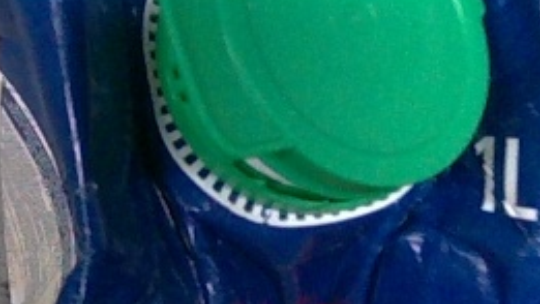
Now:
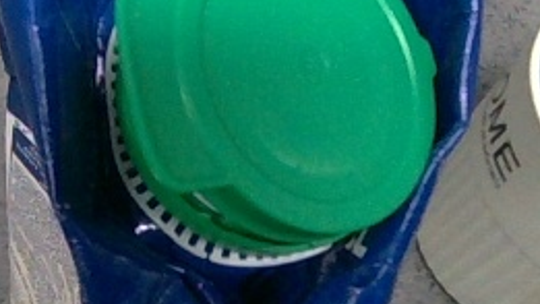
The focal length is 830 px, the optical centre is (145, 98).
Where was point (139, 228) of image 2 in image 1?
moved
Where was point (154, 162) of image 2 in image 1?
moved
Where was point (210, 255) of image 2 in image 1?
on the gripper
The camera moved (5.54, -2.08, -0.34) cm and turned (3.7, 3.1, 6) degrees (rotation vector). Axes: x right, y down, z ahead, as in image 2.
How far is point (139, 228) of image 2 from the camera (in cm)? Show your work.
Same point in image 1: it moved, so can't triangulate
Estimated depth ≈ 7.8 cm
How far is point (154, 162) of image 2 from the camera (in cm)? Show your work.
Same point in image 1: it moved, so can't triangulate
Estimated depth ≈ 7.2 cm
